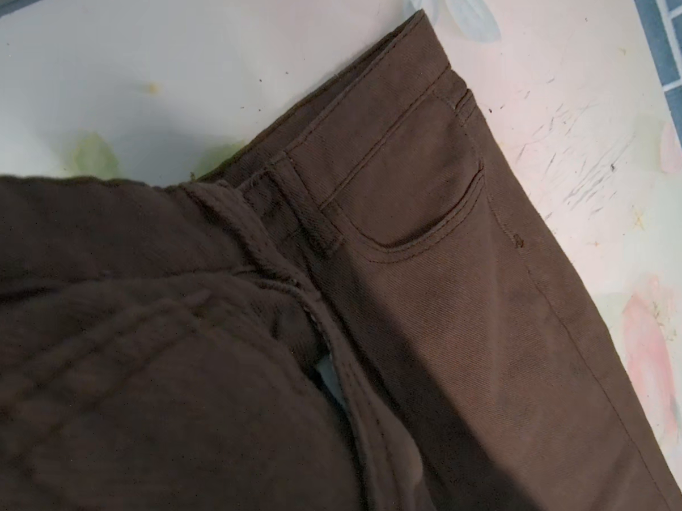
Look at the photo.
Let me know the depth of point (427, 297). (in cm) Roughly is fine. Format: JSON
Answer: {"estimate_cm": 23}
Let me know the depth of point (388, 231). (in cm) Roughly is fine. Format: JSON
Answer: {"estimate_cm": 23}
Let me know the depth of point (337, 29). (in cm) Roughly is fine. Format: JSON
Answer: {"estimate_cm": 24}
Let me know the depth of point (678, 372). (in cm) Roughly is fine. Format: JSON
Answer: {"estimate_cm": 40}
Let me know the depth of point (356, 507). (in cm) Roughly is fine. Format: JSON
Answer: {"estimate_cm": 9}
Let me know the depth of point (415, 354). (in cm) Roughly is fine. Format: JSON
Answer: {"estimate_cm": 22}
